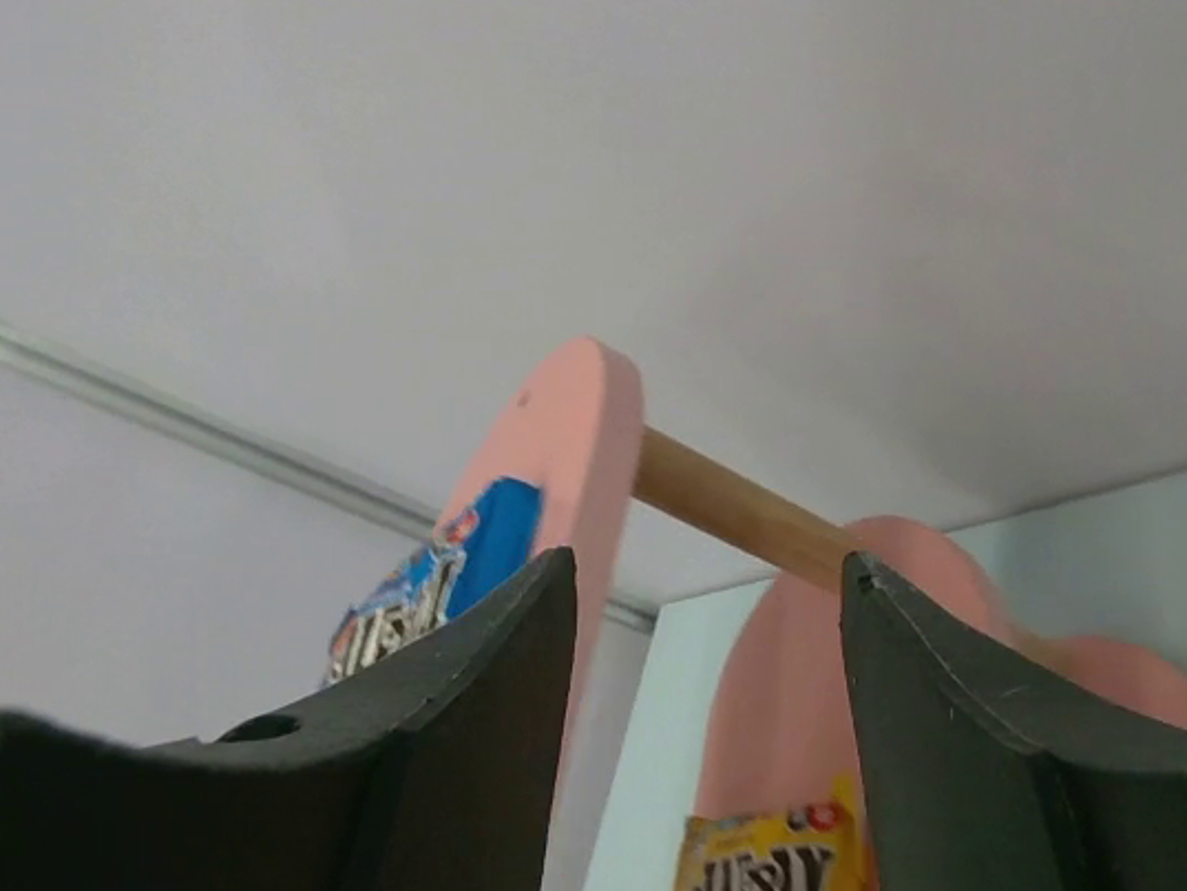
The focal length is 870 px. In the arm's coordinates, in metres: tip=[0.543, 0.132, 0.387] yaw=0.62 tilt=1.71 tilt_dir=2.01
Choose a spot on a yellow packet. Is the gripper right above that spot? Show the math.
Yellow packet: pixel (770, 889)
Going straight down, the gripper lands: right of the image
Gap right in the image ~ -0.154 m
Gap up in the image ~ 0.048 m
Image right, in the arm's axes = (cos(yaw), sin(yaw)) = (cos(0.62), sin(0.62)) = (0.814, 0.581)
Image up, in the arm's axes = (-sin(yaw), cos(yaw)) = (-0.581, 0.814)
Move = gap right * image right + gap up * image up = -0.154 * (0.814, 0.581) + 0.048 * (-0.581, 0.814) = (-0.153, -0.050) m
Goal = tip + move = (0.543, 0.132) + (-0.153, -0.050) = (0.390, 0.082) m
Distance to move = sqrt((-0.153)**2 + (-0.050)**2) = 0.161 m
Lined up (within 0.02 m)? 0.161 >= 0.02, so no
